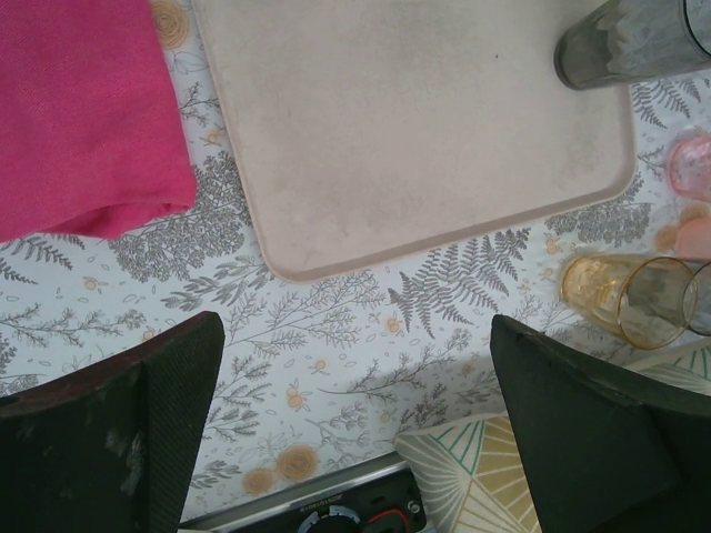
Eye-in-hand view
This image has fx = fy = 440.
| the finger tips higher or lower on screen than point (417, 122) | Lower. |
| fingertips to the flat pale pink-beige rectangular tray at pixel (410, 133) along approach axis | 262 millimeters. |
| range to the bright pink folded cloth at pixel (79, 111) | 299 millimeters. |
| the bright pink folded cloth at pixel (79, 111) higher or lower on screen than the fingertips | Higher. |
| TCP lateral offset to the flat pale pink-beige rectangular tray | 49 millimeters right. |
